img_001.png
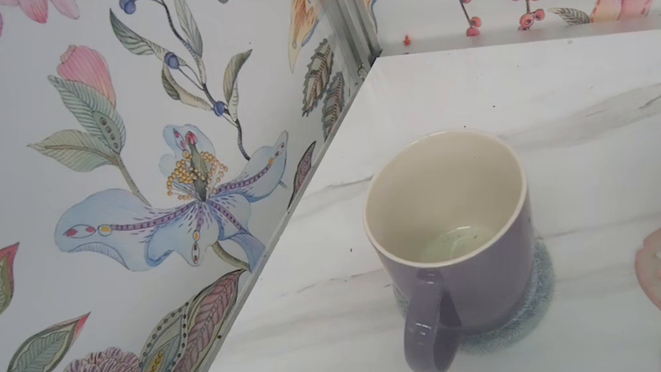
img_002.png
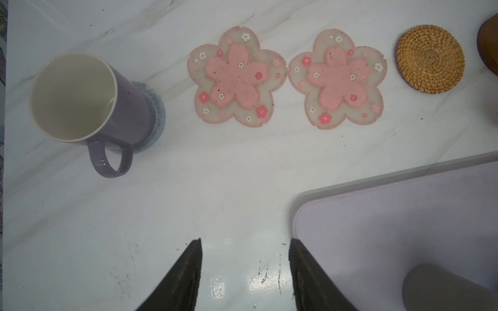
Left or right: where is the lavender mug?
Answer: Left
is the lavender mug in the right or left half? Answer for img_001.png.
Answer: Right
